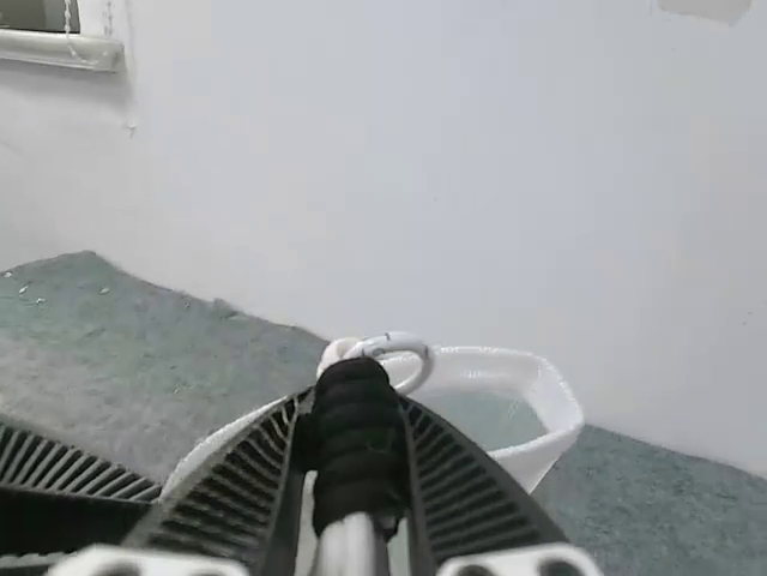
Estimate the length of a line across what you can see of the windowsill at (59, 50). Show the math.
True size ≈ 3.9 cm
Endpoints: (58, 65), (62, 34)
Apparent size = √((62 − 58)² + (65 − 34)²) = 31 px
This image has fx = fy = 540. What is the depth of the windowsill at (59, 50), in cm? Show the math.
Distance = focal length × true size ÷ apparent size = 540 × 3.9 ÷ 31 = 67.9 cm
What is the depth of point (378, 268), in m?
0.639
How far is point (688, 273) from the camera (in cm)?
50.6
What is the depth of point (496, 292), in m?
0.587
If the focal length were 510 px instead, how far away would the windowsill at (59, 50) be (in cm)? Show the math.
Distance = focal length × true size ÷ apparent size = 510 × 3.9 ÷ 31 = 64.2 cm
